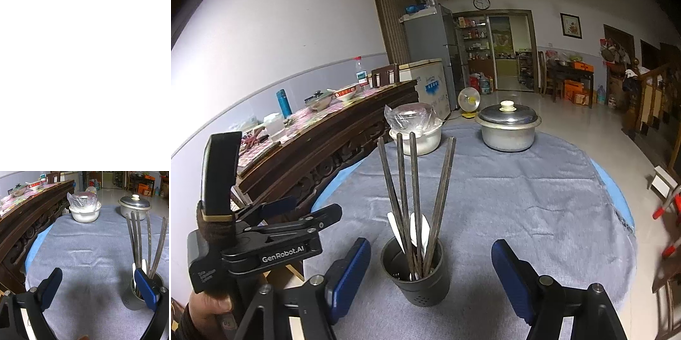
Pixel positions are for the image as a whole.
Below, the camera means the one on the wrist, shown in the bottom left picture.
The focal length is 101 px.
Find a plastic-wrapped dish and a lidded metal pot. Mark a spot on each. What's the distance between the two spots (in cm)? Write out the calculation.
Plastic-wrapped dish: pixel (85, 208), depth ≈ 48.0 cm
Lidded metal pot: pixel (135, 207), depth ≈ 50.2 cm
Offset across the image ≈ 27.0 cm
Depth offset = 50.2 − 48.0 = 2.2 cm
Distance = √(offset across the image² + depth offset²) = √(27.0² + 2.2²) = 27.1 cm
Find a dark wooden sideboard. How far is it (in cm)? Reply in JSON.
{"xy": [21, 221], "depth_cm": 32.1}
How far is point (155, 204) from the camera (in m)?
2.724
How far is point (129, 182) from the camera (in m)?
3.637
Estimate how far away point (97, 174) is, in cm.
370.6
